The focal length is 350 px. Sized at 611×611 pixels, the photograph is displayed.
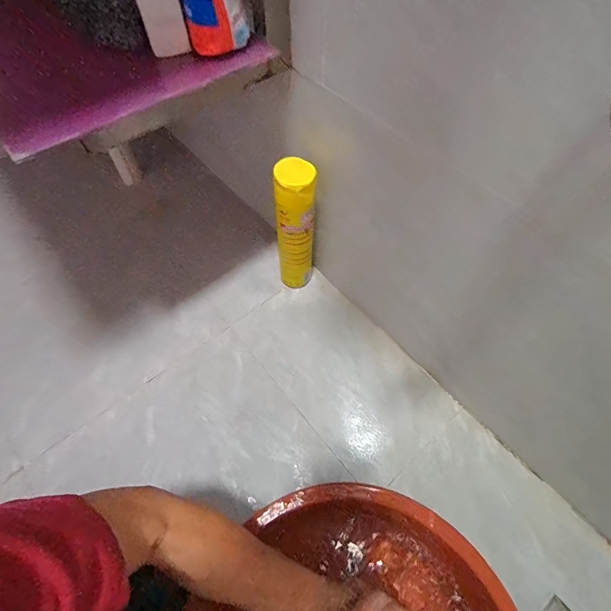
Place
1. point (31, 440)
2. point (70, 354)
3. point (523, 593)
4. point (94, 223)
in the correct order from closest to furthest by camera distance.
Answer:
point (523, 593) < point (31, 440) < point (70, 354) < point (94, 223)

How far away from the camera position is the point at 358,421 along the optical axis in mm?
589

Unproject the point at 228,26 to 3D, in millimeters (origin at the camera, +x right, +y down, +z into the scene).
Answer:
(-81, -292, 361)

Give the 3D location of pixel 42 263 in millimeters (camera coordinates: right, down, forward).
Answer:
(-559, -90, 734)

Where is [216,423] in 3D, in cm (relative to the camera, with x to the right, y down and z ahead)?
(-15.3, 20.3, 59.5)

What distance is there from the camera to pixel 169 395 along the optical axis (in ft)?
2.016

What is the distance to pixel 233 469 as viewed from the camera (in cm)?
55.4

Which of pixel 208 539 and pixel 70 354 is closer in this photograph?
pixel 208 539

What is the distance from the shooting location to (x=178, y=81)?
1.211 feet

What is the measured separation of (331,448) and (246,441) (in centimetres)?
14.3

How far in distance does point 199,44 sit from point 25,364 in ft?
2.124

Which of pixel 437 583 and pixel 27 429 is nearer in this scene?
pixel 437 583

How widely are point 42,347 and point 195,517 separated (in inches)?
22.30

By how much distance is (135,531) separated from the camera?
270mm

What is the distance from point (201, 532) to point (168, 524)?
0.102 ft

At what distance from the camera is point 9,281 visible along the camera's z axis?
2.377 feet

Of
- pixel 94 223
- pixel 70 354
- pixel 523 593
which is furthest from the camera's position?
pixel 94 223

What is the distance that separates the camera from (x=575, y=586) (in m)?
0.491

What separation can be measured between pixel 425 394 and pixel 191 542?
43.5 cm

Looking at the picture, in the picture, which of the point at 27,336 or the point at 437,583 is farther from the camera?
the point at 27,336

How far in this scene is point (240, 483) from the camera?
54.4cm

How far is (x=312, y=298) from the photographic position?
28.05 inches

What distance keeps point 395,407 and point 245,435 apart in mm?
262
